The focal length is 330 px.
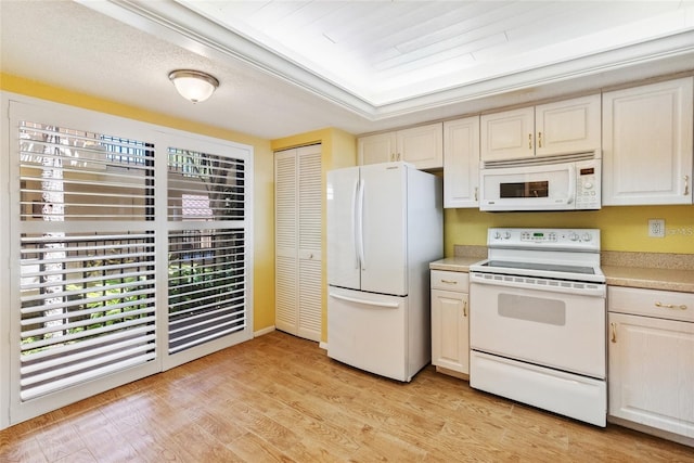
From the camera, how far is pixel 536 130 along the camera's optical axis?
252 cm

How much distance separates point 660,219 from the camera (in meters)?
2.34

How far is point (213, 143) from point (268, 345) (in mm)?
2139

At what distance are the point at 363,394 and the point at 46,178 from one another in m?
2.72

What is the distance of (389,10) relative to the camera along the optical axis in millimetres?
1842

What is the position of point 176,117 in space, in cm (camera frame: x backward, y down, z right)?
(-298, -104, -156)

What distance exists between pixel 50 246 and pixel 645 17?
4076 millimetres

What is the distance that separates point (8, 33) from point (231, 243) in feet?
7.11

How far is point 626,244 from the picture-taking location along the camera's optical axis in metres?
2.46

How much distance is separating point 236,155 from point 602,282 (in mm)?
3268

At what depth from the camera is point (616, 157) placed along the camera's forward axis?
7.41 feet

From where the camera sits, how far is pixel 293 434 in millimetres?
2035

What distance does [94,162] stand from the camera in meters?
2.47

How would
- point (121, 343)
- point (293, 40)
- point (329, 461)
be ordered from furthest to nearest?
point (121, 343) > point (293, 40) > point (329, 461)

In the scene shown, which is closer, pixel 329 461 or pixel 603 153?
pixel 329 461

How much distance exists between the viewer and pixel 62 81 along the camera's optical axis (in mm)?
2227

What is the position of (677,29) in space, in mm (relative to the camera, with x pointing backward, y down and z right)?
(-1791, -1102, 1805)

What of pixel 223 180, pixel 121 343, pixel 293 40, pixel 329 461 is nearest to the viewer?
pixel 329 461

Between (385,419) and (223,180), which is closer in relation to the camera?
(385,419)

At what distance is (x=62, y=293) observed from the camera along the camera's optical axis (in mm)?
2289

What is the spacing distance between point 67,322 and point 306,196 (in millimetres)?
2222

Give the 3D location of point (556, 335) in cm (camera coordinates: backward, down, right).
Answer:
(-219, 69, 140)

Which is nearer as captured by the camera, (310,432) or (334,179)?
(310,432)
